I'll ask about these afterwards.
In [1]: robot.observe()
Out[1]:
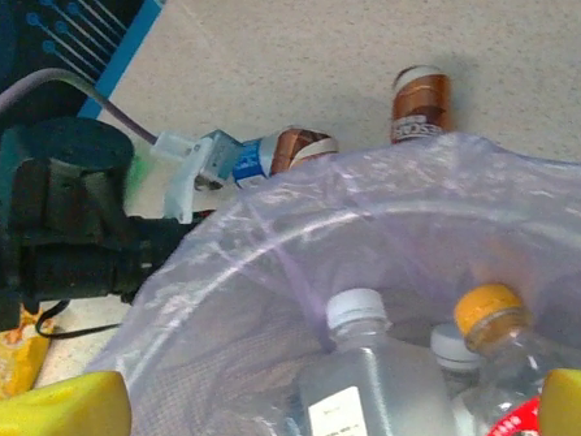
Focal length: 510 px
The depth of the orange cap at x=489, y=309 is 22.2 cm.
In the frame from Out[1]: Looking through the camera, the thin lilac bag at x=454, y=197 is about 18.1 cm away.
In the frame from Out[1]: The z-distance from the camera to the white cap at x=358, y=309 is 24.7 cm.
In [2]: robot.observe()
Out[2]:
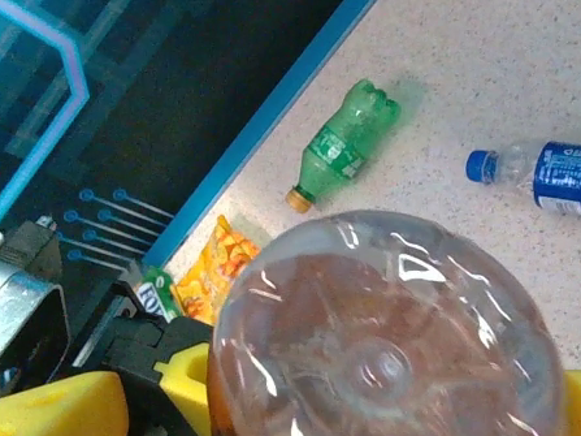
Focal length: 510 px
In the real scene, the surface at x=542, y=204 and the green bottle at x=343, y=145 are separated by 21.3 cm, point to point.
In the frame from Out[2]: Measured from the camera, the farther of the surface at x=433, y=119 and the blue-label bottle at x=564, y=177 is the surface at x=433, y=119.
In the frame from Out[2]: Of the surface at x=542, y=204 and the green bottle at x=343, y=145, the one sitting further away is the green bottle at x=343, y=145.
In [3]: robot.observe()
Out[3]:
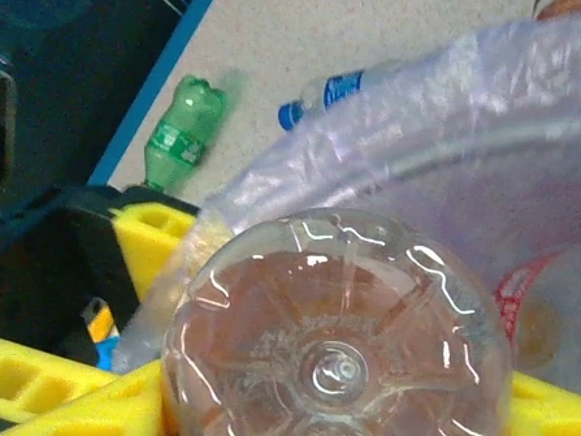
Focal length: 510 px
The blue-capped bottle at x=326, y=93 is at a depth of 47.8 cm.
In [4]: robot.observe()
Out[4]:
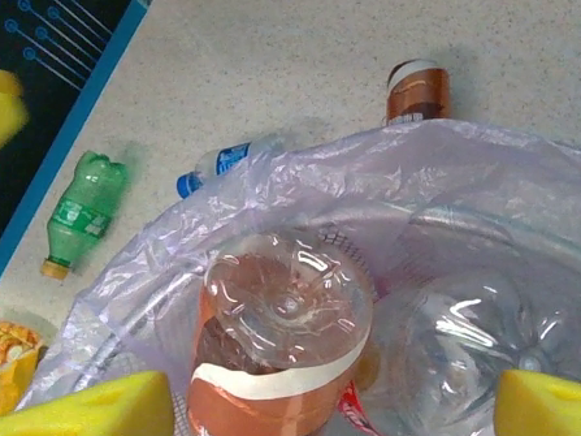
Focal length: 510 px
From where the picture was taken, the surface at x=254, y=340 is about 15.3 cm away.
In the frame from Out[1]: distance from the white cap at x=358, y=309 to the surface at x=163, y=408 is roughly 10.5 cm
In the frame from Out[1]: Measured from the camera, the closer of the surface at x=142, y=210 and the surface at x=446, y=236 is the surface at x=446, y=236.
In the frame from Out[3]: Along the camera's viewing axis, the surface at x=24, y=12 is 65.6 cm out.
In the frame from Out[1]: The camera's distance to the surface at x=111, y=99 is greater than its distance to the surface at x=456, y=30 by 25.6 cm.
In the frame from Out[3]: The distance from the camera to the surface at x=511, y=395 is 7.6 cm.
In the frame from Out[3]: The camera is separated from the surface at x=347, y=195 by 13.6 cm.
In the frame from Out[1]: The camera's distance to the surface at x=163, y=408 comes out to 24.9 cm.
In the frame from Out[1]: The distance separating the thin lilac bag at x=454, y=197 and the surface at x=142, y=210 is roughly 56.3 cm.
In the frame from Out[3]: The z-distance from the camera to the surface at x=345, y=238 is 8.5 cm.
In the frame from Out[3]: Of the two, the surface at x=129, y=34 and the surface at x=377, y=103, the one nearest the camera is the surface at x=377, y=103.
